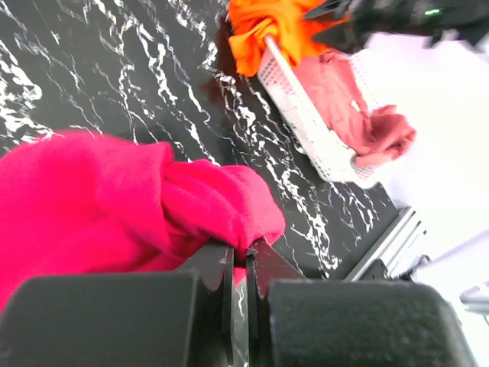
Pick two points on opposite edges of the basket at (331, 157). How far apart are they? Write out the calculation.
True span ≈ 31.7 cm
Edges: (259, 67), (370, 187)
Span in the image = √((370 - 259)² + (187 - 67)²) = 163 px
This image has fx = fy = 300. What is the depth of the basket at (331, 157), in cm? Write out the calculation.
Depth = focal length × true span / span in the image = 300 × 31.7 / 163 = 58.3 cm
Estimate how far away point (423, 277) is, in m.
0.468
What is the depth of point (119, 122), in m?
0.452
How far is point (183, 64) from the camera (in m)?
0.538
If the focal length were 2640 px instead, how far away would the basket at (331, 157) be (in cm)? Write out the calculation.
Depth = focal length × true span / span in the image = 2640 × 31.7 / 163 = 513.4 cm
